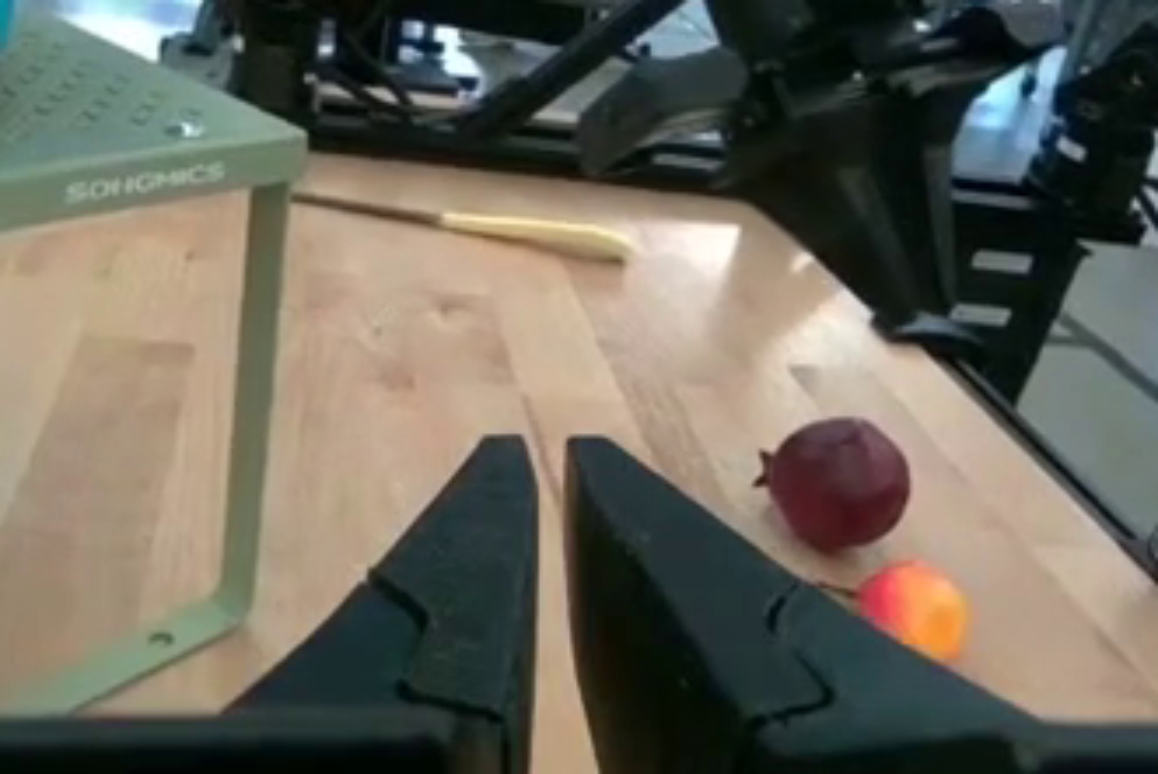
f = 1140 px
How wide is the dark red ball at column 834, row 474, so I know how far to open the claw?
(A) 4 cm
(B) 3 cm
Answer: (A)
From where this photo was taken, how far away is the dark red ball at column 834, row 474?
(A) 13 cm
(B) 40 cm
(C) 19 cm
(D) 27 cm
Answer: (B)
